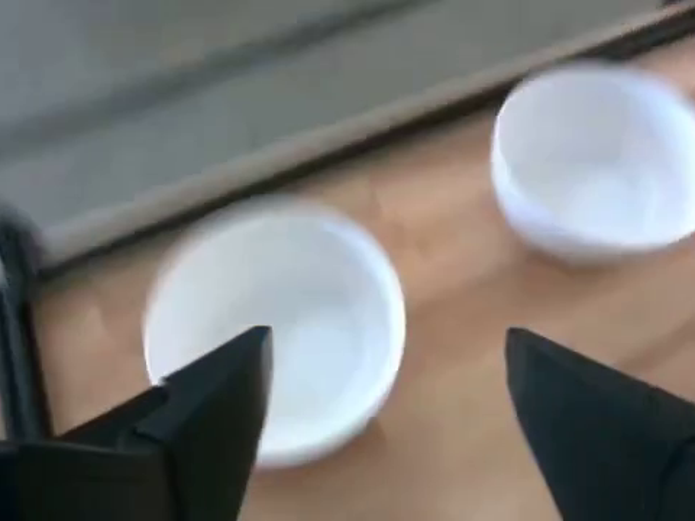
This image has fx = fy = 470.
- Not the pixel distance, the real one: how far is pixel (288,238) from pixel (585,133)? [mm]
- About 257mm apart.
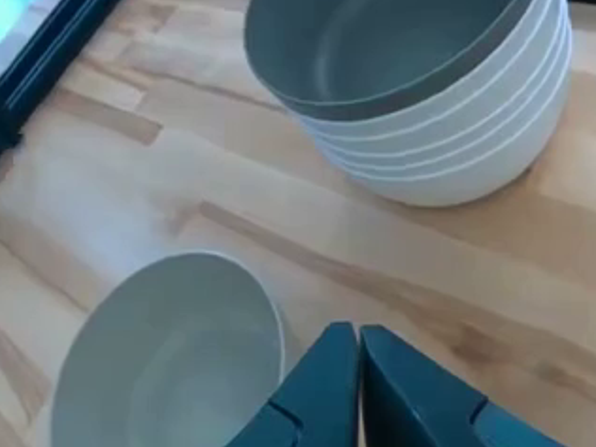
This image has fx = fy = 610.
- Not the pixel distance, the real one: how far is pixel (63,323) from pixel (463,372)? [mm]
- About 318mm apart.
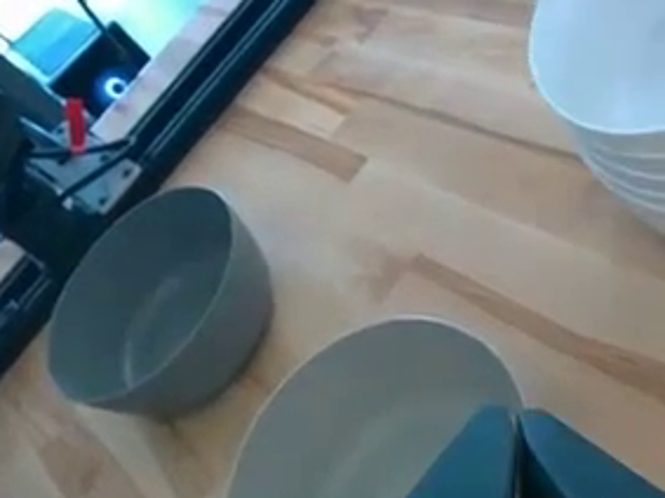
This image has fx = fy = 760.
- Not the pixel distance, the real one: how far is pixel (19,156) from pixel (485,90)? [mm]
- About 360mm apart.
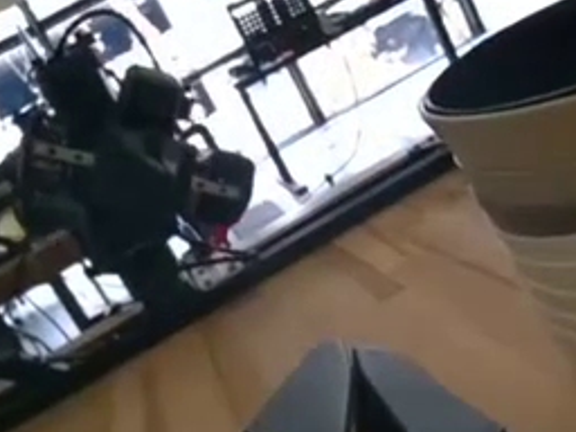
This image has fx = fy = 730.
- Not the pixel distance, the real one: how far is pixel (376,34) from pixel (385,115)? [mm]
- About 473mm apart.
